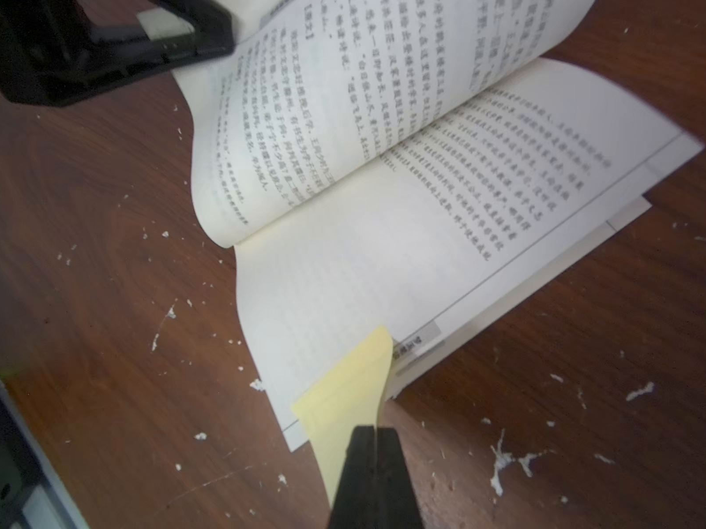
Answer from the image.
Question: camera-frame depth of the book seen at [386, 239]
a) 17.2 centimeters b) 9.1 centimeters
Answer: a

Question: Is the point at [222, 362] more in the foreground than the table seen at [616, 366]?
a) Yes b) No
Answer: b

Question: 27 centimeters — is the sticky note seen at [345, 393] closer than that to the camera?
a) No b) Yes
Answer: b

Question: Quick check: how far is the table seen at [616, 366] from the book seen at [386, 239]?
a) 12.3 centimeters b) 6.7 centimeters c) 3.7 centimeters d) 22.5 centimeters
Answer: a

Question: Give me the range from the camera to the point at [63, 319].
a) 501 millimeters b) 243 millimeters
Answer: b

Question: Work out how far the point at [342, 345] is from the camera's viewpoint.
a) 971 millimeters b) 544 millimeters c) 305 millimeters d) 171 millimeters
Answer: d

